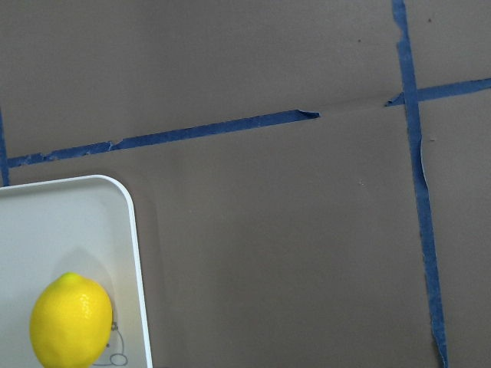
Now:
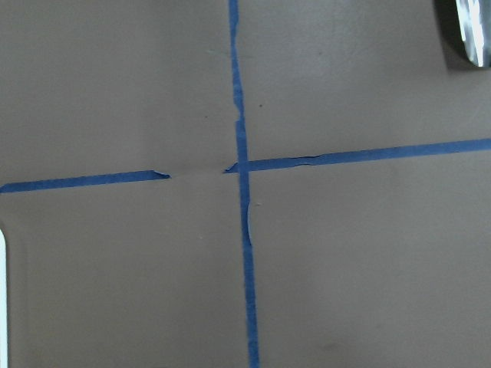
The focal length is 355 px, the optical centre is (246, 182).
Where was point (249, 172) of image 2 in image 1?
[419, 103]
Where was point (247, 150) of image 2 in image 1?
[415, 76]
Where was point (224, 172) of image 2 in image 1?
[387, 104]
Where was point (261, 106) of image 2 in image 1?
[430, 20]
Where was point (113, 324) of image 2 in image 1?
[263, 287]
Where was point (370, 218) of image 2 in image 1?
out of view
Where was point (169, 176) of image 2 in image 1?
[318, 115]
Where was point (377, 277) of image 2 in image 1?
out of view
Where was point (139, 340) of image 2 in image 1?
[294, 303]
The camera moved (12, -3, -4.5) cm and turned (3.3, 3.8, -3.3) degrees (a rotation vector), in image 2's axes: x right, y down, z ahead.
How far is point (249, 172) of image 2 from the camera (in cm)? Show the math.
In image 1: (419, 103)
Lens distortion: small
Corrected for the turn = (419, 103) rotated by (-3.3, -3.8, 3.3) degrees = (393, 135)
Disparity in x = 393 − 249 = 144 px
Pixels from centre = 393 − 246 = 147 px
Depth = (focal length × move right − pixels from centre × move ahead) / disparity = (355 × 12 − 147 × (-4.5)) / 144 = (4260 − (-661.5)) / 144 = 4921.5 / 144 = 34.2 cm
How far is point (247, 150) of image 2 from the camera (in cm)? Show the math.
In image 1: (415, 76)
Lens distortion: small
Corrected for the turn = (415, 76) rotated by (-3.3, -3.8, 3.3) degrees = (390, 109)
Disparity in x = 390 − 247 = 143 px
Pixels from centre = 390 − 246 = 144 px
Depth = (focal length × move right − pixels from centre × move ahead) / disparity = (355 × 12 − 144 × (-4.5)) / 143 = (4260 − (-648)) / 143 = 4908 / 143 = 34.3 cm
